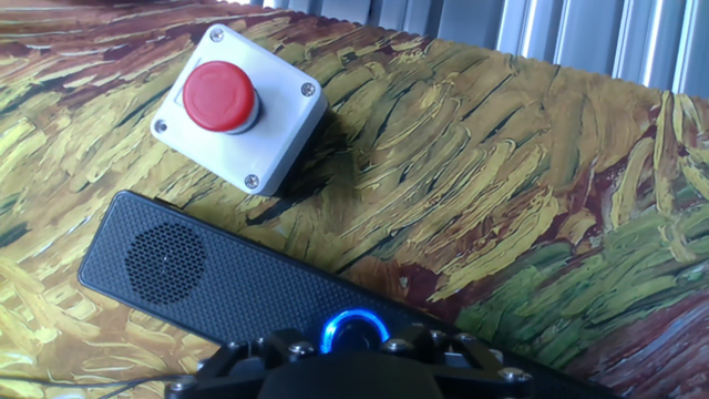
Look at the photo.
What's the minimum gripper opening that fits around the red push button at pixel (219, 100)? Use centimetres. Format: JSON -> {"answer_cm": 3.3}
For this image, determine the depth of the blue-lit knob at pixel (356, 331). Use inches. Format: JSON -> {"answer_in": 10.4}
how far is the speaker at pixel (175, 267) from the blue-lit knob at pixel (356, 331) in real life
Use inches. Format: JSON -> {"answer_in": 4.2}
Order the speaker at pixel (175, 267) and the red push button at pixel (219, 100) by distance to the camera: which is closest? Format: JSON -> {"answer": "red push button"}
